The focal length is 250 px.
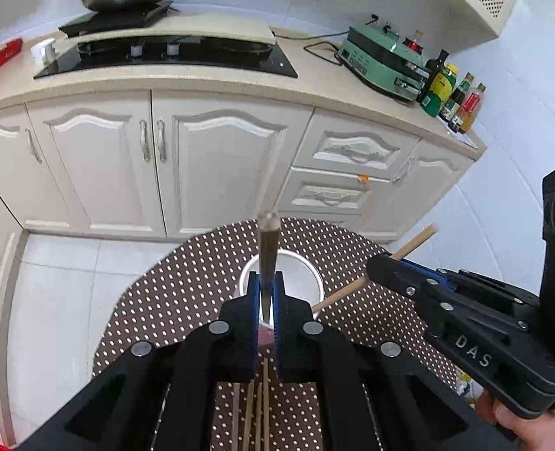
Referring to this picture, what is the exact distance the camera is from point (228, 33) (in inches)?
18.62

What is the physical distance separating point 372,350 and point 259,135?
621mm

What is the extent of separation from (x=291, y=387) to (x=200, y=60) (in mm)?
673

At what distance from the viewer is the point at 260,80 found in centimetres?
49.6

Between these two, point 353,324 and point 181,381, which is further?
point 353,324

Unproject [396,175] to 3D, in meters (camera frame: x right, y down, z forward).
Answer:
(0.443, -0.179, 0.837)

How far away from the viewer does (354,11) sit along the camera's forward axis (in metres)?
0.73

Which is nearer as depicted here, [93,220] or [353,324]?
[353,324]

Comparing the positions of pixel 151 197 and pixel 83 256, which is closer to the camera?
pixel 151 197

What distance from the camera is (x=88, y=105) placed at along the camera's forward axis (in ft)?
1.39

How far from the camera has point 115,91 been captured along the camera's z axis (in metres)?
0.42

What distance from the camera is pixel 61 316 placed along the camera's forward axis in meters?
0.68

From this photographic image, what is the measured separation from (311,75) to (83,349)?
1233 millimetres

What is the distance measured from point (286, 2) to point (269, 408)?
3.898ft

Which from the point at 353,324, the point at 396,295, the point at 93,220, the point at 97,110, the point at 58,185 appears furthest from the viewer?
the point at 93,220

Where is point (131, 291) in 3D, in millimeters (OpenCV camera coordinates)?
(-181, 84, 268)

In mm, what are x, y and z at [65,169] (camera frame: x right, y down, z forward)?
(-659, -169, 559)

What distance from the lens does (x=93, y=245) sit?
0.90 metres

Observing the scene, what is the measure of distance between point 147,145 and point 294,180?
18.03 inches

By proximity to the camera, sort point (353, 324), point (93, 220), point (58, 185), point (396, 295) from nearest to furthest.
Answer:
point (353, 324) → point (396, 295) → point (58, 185) → point (93, 220)

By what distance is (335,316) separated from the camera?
1.075 feet

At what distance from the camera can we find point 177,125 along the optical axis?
54.8 centimetres

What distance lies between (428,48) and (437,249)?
100.1 centimetres
